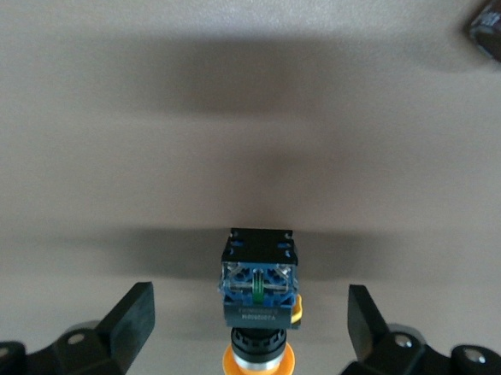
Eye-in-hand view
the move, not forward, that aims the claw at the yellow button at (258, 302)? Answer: You'd go 3 millimeters right and 0 millimeters down.
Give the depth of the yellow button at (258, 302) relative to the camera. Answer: Approximately 154 millimeters.
